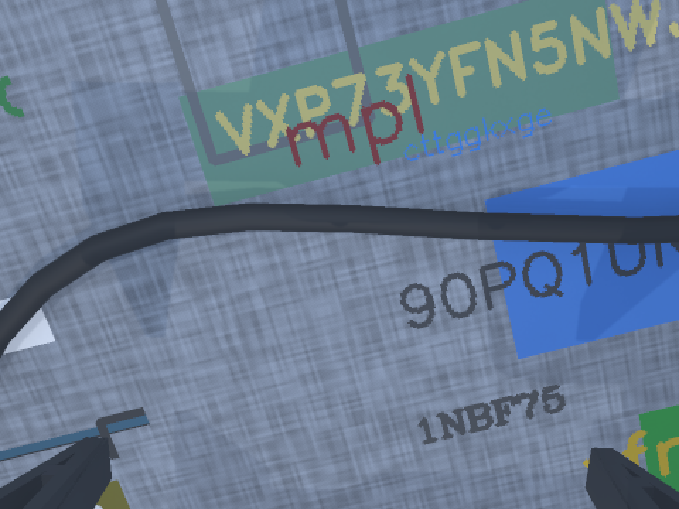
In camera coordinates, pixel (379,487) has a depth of 17 centimeters.
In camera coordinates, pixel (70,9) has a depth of 14 centimeters.
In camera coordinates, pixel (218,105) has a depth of 14 centimeters.
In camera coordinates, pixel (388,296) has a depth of 15 centimeters.
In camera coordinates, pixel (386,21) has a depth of 14 centimeters.
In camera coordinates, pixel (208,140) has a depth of 14 centimeters.
